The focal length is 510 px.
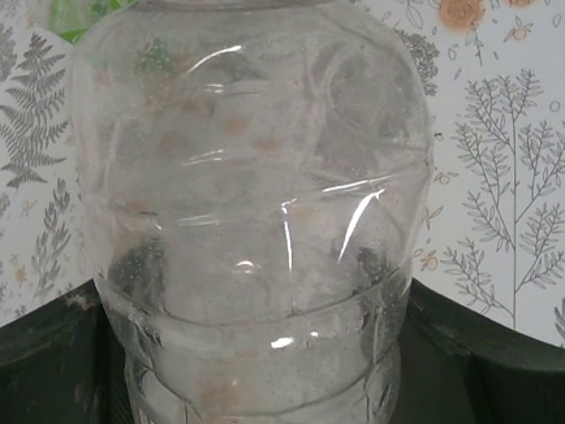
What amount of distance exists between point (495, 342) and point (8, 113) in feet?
1.692

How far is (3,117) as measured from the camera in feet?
1.585

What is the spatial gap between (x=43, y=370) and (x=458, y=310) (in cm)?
7.2

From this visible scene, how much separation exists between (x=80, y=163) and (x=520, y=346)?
42.9 centimetres

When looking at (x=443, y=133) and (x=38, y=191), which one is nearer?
(x=443, y=133)

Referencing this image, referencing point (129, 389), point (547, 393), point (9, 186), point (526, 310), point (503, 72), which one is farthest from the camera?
point (9, 186)

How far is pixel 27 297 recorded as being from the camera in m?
0.440

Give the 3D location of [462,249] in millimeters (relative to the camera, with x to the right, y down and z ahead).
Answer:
(116, 24, 336)

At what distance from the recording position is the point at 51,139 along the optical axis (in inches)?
18.07

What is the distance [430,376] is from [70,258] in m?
0.408

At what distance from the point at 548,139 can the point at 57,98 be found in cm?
40.9

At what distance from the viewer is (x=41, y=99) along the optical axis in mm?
471

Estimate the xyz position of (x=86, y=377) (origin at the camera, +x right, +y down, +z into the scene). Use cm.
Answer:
(-3.2, 2.7, 8.3)

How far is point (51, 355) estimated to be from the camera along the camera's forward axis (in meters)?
0.073

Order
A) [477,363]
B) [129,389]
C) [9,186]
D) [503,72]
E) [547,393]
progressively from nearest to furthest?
1. [547,393]
2. [477,363]
3. [129,389]
4. [503,72]
5. [9,186]

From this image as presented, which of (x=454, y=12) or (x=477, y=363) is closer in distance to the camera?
(x=477, y=363)

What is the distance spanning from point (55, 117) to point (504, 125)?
0.379 m

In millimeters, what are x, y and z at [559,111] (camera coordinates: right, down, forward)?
(176, -65, 330)

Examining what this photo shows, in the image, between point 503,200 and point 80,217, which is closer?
point 503,200

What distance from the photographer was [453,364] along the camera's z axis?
6.9cm

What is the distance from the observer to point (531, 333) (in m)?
0.317

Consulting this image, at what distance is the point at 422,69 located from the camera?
0.361m

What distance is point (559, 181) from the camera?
0.324 meters
